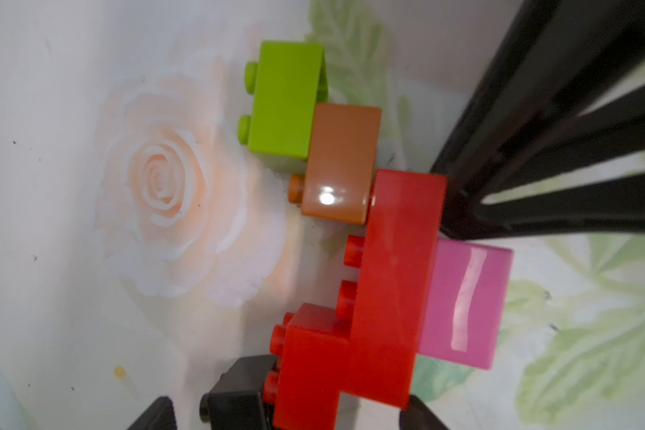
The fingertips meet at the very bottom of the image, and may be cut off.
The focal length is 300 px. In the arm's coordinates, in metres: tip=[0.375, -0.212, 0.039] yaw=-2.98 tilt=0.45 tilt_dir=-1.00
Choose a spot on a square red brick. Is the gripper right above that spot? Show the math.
Square red brick: at (311, 380)
Where the gripper would land: (291, 409)
Error right in the image ≈ 0.006 m
Error up in the image ≈ 0.010 m
Image right, in the arm's axes = (cos(yaw), sin(yaw)) = (cos(-2.98), sin(-2.98)) = (-0.987, -0.161)
Image up, in the arm's axes = (-sin(yaw), cos(yaw)) = (0.161, -0.987)
Move = error right × image right + error up × image up = 0.006 × (-0.987, -0.161) + 0.010 × (0.161, -0.987) = (-0.004, -0.011) m
New position = tip + move = (0.375, -0.212) + (-0.004, -0.011) = (0.371, -0.223) m
Length of the move = √((-0.004)² + (-0.011)²) = 0.012 m
Lined up (within 0.02 m)? 0.012 < 0.02, so yes
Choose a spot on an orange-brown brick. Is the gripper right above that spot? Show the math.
Orange-brown brick: at (337, 165)
Where the gripper would land: (291, 409)
Error right in the image ≈ 0.014 m
Error up in the image ≈ 0.074 m
Image right, in the arm's axes = (cos(yaw), sin(yaw)) = (cos(-2.98), sin(-2.98)) = (-0.987, -0.161)
Image up, in the arm's axes = (-sin(yaw), cos(yaw)) = (0.161, -0.987)
Move = error right × image right + error up × image up = 0.014 × (-0.987, -0.161) + 0.074 × (0.161, -0.987) = (-0.002, -0.075) m
New position = tip + move = (0.375, -0.212) + (-0.002, -0.075) = (0.373, -0.287) m
Length of the move = √((-0.002)² + (-0.075)²) = 0.075 m
Lined up (within 0.02 m)? 0.075 ≥ 0.02, so no
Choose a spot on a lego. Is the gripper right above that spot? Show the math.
Lego: at (392, 289)
Where the gripper would land: (291, 409)
Error right in the image ≈ 0.031 m
Error up in the image ≈ 0.039 m
Image right, in the arm's axes = (cos(yaw), sin(yaw)) = (cos(-2.98), sin(-2.98)) = (-0.987, -0.161)
Image up, in the arm's axes = (-sin(yaw), cos(yaw)) = (0.161, -0.987)
Move = error right × image right + error up × image up = 0.031 × (-0.987, -0.161) + 0.039 × (0.161, -0.987) = (-0.024, -0.043) m
New position = tip + move = (0.375, -0.212) + (-0.024, -0.043) = (0.351, -0.255) m
Length of the move = √((-0.024)² + (-0.043)²) = 0.049 m
Lined up (within 0.02 m)? 0.049 ≥ 0.02, so no
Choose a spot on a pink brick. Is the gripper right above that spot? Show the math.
Pink brick: at (464, 302)
Where the gripper would land: (291, 409)
Error right in the image ≈ 0.051 m
Error up in the image ≈ 0.035 m
Image right, in the arm's axes = (cos(yaw), sin(yaw)) = (cos(-2.98), sin(-2.98)) = (-0.987, -0.161)
Image up, in the arm's axes = (-sin(yaw), cos(yaw)) = (0.161, -0.987)
Move = error right × image right + error up × image up = 0.051 × (-0.987, -0.161) + 0.035 × (0.161, -0.987) = (-0.045, -0.043) m
New position = tip + move = (0.375, -0.212) + (-0.045, -0.043) = (0.330, -0.255) m
Length of the move = √((-0.045)² + (-0.043)²) = 0.062 m
Lined up (within 0.02 m)? 0.062 ≥ 0.02, so no
